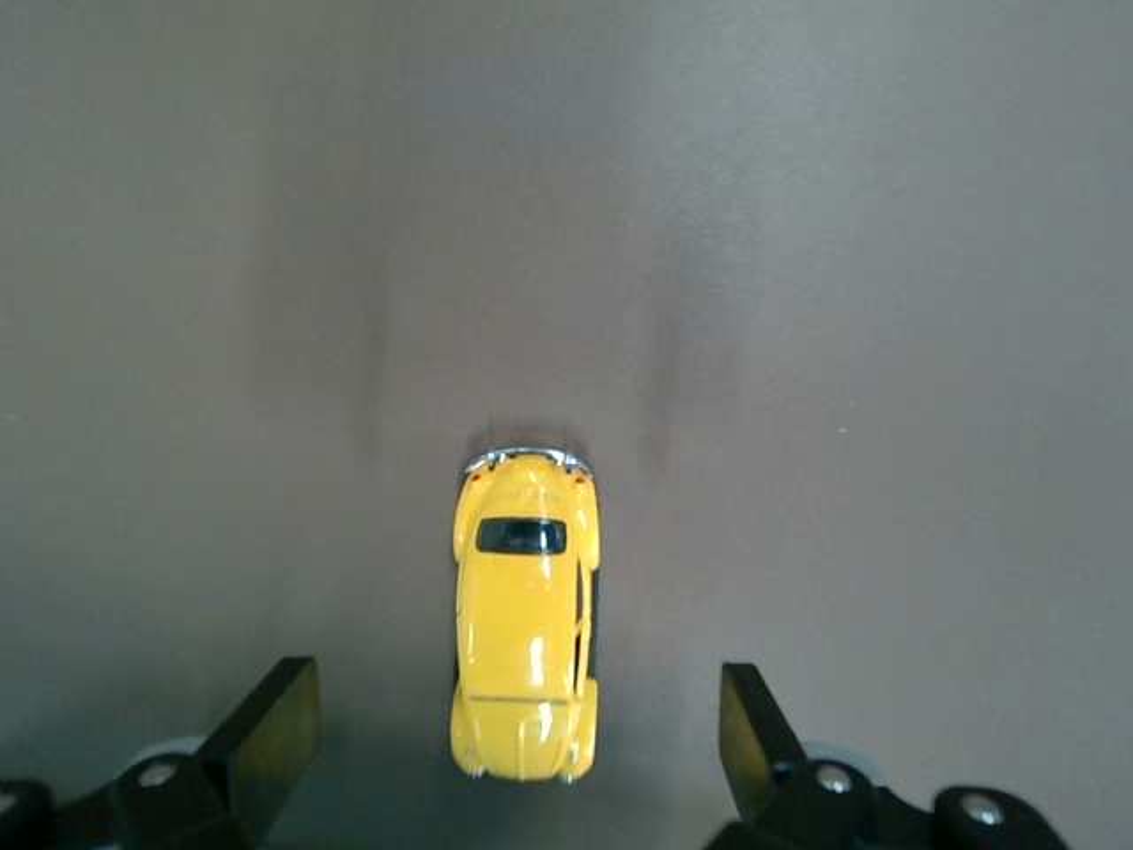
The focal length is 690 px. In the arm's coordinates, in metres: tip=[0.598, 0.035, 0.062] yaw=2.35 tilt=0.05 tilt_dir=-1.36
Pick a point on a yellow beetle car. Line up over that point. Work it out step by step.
Yellow beetle car: pixel (524, 530)
Where the gripper would land: (536, 624)
Offset right in the image ≈ -0.004 m
Offset up in the image ≈ 0.026 m
Image right, in the arm's axes = (cos(yaw), sin(yaw)) = (cos(2.35), sin(2.35)) = (-0.703, 0.711)
Image up, in the arm's axes = (-sin(yaw), cos(yaw)) = (-0.711, -0.703)
Move = offset right × image right + offset up × image up = -0.004 × (-0.703, 0.711) + 0.026 × (-0.711, -0.703) = (-0.016, -0.021) m
Goal = tip + move = (0.598, 0.035) + (-0.016, -0.021) = (0.582, 0.014) m
Distance to move = √((-0.016)² + (-0.021)²) = 0.026 m
Lined up already (within 0.02 m)? 0.026 ≥ 0.02, so no
